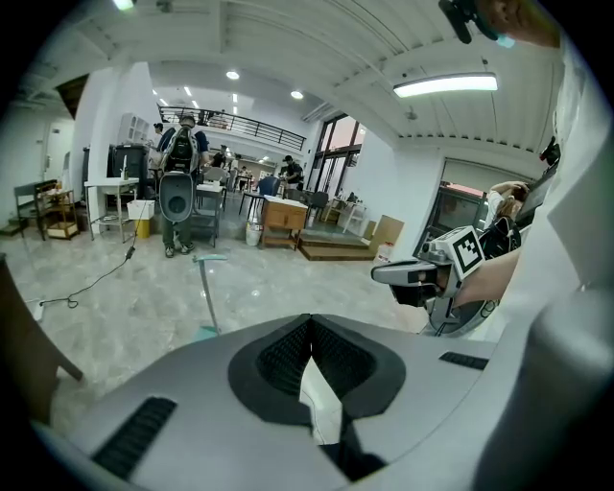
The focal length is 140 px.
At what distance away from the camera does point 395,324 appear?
1305mm

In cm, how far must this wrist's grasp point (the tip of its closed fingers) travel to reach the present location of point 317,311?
130.1

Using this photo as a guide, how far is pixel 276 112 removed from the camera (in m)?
4.98

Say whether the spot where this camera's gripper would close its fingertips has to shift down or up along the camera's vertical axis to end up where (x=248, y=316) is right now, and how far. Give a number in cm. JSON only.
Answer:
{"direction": "down", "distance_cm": 50.6}

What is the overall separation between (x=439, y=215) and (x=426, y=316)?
204.7 centimetres

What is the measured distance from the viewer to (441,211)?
226.1 centimetres

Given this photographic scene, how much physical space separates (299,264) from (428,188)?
2.90 m

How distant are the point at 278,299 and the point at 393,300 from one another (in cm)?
151.2

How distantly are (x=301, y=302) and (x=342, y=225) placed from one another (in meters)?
3.19

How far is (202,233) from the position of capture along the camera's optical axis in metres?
2.01

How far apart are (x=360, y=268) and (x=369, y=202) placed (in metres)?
2.01

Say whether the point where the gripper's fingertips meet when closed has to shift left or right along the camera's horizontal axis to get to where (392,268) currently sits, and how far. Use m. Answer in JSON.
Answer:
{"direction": "right", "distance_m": 0.133}

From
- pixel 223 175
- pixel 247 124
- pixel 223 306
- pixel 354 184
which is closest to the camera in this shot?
pixel 223 306

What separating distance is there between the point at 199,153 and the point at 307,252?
1.89 metres

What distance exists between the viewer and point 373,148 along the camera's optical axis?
11.109ft

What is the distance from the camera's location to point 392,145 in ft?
9.12

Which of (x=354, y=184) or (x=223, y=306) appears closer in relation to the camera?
(x=223, y=306)

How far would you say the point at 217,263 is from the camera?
4.940 ft

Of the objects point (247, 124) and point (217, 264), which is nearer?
point (217, 264)

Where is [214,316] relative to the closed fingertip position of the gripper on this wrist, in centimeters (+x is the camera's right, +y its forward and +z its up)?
(-44.0, 45.9, -28.1)

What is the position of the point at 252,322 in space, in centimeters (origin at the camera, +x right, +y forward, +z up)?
(-41.1, 98.4, -58.6)

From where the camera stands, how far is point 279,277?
1.62m

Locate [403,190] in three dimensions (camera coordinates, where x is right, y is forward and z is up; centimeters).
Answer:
(211.4, 276.7, 121.0)

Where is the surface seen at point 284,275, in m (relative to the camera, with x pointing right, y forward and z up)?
(-0.271, 1.676, -0.361)

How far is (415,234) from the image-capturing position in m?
2.55

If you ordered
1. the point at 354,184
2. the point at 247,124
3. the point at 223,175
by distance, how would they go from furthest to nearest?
1. the point at 247,124
2. the point at 354,184
3. the point at 223,175
